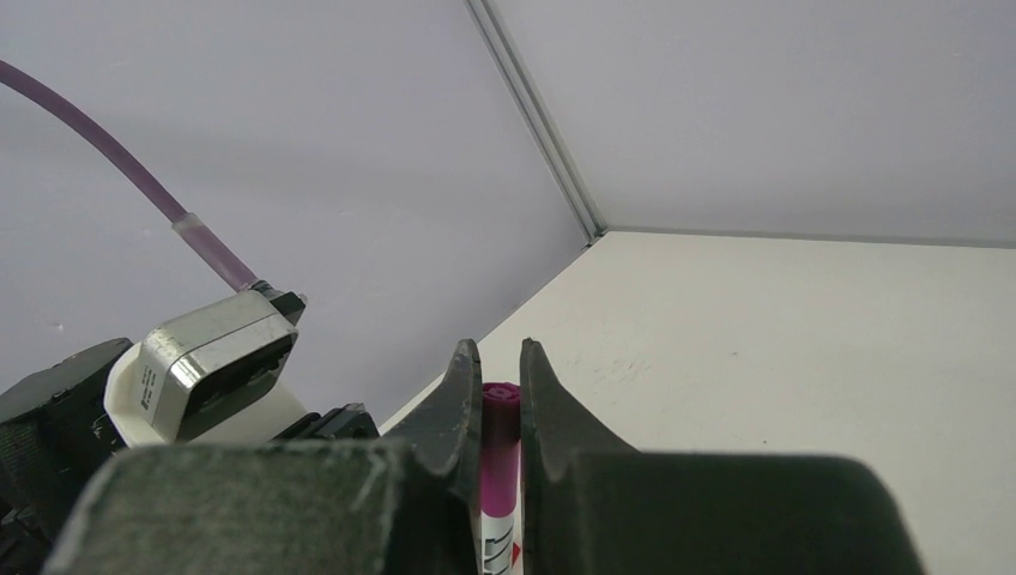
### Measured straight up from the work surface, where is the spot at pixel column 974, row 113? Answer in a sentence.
Its height is 10.4 cm.

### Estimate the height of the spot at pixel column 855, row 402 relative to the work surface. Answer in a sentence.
It's 0.0 cm up.

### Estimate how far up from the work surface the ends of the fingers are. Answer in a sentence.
The drop is 24.7 cm.

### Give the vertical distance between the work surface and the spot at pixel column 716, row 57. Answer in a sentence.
It's 20.2 cm up.

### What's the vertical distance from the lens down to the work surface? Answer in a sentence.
It's 31.8 cm up.

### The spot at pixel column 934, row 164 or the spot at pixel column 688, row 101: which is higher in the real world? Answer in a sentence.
The spot at pixel column 688, row 101 is higher.

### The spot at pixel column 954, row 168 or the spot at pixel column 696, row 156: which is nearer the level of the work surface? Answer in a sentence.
It's the spot at pixel column 954, row 168.

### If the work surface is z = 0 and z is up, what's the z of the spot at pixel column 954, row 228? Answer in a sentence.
Its height is 0.0 cm.

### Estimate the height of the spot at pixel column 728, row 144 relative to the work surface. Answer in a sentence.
Its height is 10.6 cm.

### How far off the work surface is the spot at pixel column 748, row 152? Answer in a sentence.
It's 9.4 cm up.

